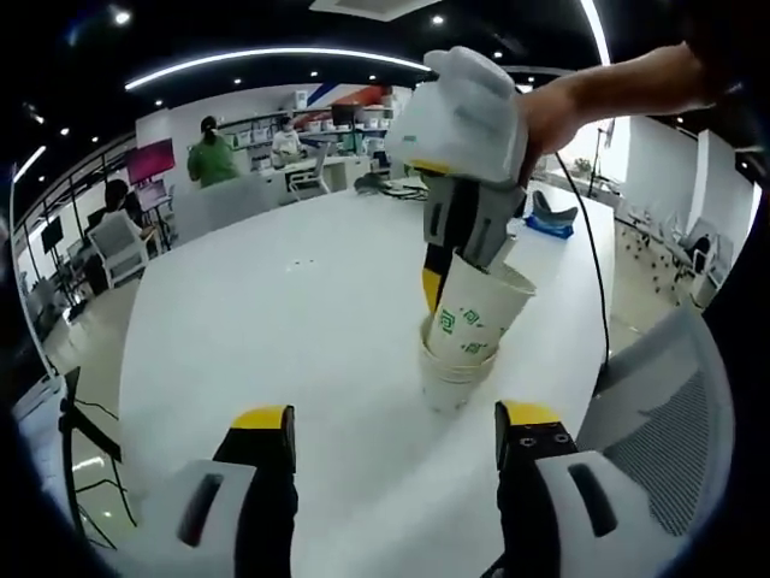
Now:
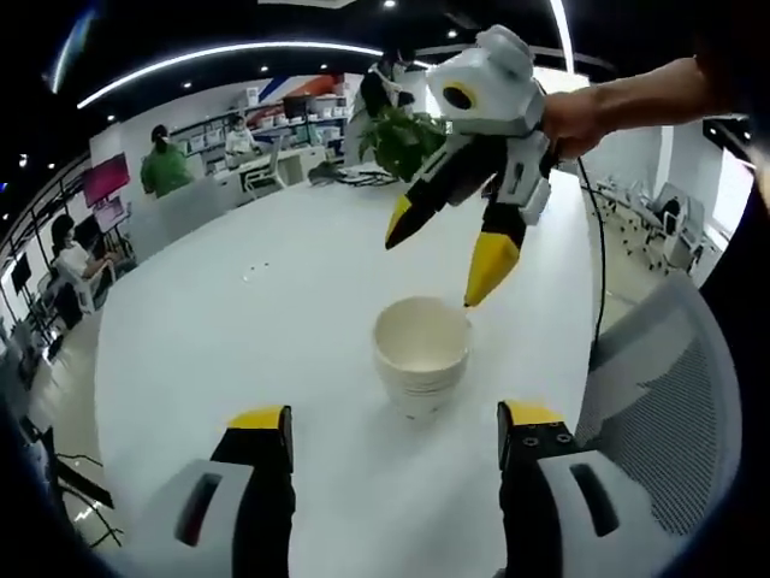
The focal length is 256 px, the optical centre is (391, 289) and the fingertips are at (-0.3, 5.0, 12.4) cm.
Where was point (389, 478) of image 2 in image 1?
[396, 471]
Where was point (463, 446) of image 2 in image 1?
[468, 449]
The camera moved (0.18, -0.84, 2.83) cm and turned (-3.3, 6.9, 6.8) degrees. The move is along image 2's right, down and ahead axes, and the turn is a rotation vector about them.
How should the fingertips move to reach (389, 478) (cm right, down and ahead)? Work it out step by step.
Same point in image 1: (396, 471)
Lens distortion: too large to triangulate
Depth by eye ≈ 18.8 cm
Right of the camera ≈ -0.2 cm
Down from the camera ≈ 17.4 cm
From the fingertips = (right, down, depth) − fingertips = (-0.2, 17.4, 18.8) − (-0.3, 5.0, 12.4) = (0.1, 12.4, 6.4) cm
Between the fingers? no
